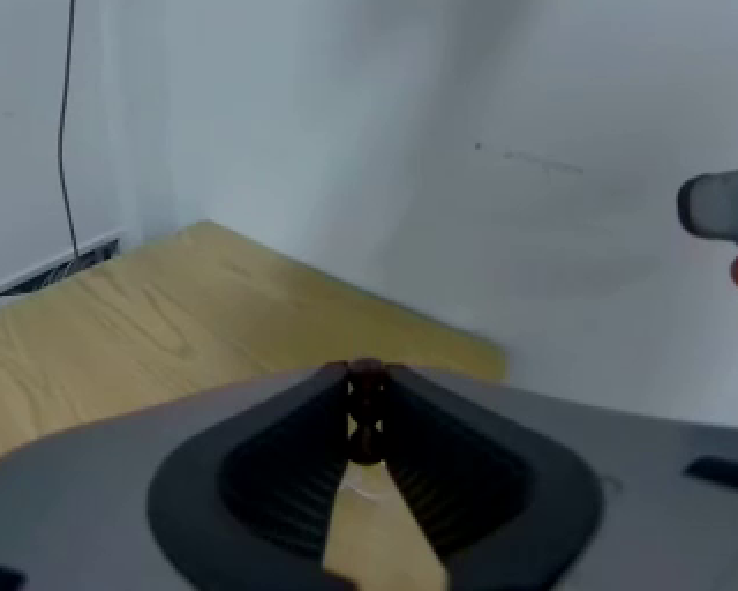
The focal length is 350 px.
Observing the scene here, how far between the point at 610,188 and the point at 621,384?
31.4 centimetres

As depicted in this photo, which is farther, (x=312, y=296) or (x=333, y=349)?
(x=312, y=296)

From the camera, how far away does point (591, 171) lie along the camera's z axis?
35.0 cm

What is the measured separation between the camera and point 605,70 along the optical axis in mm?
282

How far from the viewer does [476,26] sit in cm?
30.9

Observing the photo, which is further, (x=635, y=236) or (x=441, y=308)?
(x=441, y=308)

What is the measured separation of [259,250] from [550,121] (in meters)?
0.523

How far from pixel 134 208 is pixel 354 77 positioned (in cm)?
55.6

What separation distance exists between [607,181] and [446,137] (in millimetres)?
205

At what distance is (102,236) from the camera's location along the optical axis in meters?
0.638

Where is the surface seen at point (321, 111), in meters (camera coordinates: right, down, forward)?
(-0.069, -0.261, 0.449)

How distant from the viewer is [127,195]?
626 millimetres

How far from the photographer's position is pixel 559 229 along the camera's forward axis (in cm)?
40.5

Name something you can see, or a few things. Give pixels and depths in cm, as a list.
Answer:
- table [84, 345]: 38.5 cm

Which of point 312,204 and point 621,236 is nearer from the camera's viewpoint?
point 621,236

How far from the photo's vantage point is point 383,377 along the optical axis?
0.111 m

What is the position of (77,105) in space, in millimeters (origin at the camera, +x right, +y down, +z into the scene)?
(-532, -306, 446)

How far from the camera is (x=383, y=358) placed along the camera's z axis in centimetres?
48.0
